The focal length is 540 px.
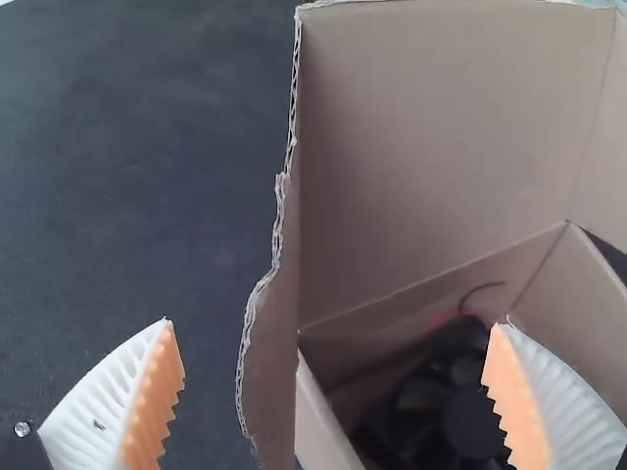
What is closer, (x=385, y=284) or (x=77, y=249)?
(x=385, y=284)

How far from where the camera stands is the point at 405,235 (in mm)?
229

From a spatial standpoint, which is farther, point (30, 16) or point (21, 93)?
point (30, 16)

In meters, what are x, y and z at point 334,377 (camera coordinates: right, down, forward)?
(-0.002, 0.072, 0.287)

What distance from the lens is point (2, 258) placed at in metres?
0.304

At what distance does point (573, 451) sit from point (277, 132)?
1.205 feet

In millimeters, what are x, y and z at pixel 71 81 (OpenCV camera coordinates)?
(-251, -153, 427)

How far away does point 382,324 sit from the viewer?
270mm

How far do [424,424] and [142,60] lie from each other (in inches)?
15.88

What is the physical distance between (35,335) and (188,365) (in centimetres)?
10.2

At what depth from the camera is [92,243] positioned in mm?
325

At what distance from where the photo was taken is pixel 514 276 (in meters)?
0.303

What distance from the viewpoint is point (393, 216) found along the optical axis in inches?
8.59

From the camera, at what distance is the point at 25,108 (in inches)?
15.70

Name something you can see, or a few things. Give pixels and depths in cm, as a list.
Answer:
- fan (441,401): 28.0 cm

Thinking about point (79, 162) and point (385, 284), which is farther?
point (79, 162)

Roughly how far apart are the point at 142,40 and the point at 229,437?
15.83 inches

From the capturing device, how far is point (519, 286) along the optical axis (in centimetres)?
31.5
